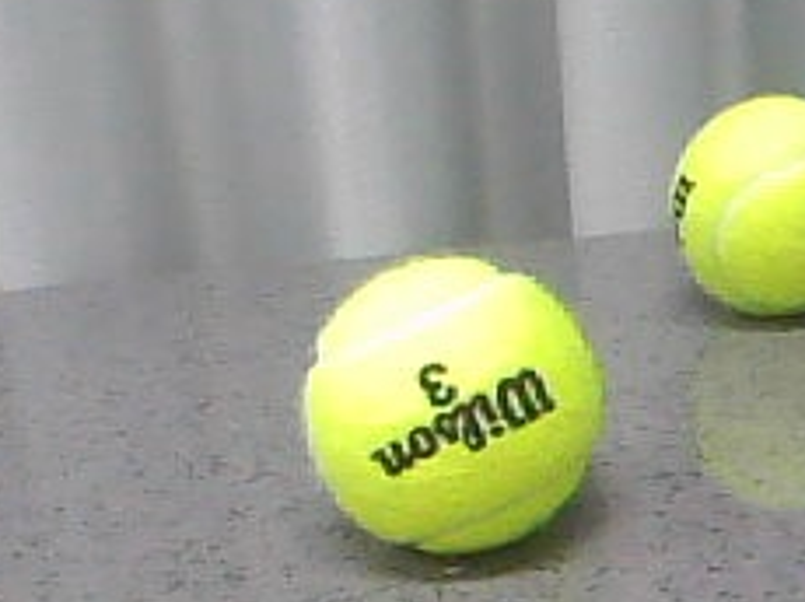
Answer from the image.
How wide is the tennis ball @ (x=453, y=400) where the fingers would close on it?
~6.7 centimetres

